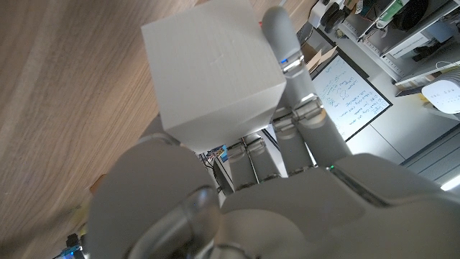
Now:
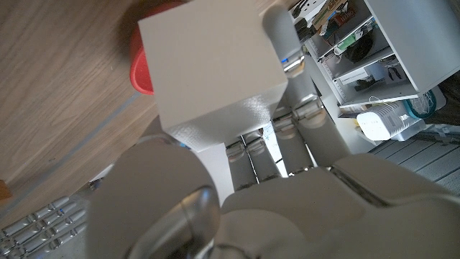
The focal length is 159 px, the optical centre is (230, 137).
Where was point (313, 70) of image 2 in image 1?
[353, 52]
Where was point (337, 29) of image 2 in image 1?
[376, 1]
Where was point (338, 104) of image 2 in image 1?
[393, 82]
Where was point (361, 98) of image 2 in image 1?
[424, 68]
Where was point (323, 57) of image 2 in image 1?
[363, 36]
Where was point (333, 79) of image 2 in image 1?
[381, 55]
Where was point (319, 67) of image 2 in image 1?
[361, 47]
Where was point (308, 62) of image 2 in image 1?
[346, 46]
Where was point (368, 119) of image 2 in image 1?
[439, 89]
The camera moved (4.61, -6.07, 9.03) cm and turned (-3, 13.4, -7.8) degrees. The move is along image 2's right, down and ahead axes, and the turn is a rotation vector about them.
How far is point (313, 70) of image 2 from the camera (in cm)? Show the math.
Match in image 1: (353, 52)
Lens distortion: small, but non-square pixels can throw off triangulation
Depth by eye ≈ 207.7 cm
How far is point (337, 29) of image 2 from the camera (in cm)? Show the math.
Match in image 1: (376, 1)
Lens distortion: small, but non-square pixels can throw off triangulation
Depth by eye ≈ 185.3 cm
